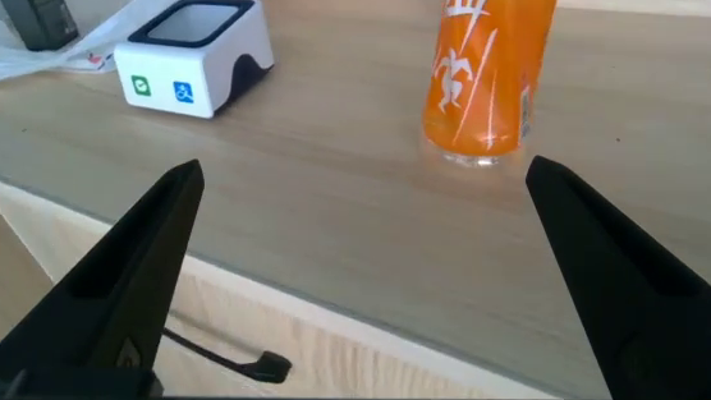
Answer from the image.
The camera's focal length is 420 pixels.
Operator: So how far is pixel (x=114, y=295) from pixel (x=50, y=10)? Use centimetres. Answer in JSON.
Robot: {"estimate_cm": 59.5}
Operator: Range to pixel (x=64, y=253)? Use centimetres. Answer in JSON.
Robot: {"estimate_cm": 31.3}
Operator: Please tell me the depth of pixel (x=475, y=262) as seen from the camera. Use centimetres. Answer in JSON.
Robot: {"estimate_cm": 22.6}
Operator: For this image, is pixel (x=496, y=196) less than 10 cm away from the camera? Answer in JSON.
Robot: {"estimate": false}
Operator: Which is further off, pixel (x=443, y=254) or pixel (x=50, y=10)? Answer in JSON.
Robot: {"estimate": "pixel (x=50, y=10)"}
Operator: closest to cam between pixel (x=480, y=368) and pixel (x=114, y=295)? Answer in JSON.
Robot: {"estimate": "pixel (x=114, y=295)"}
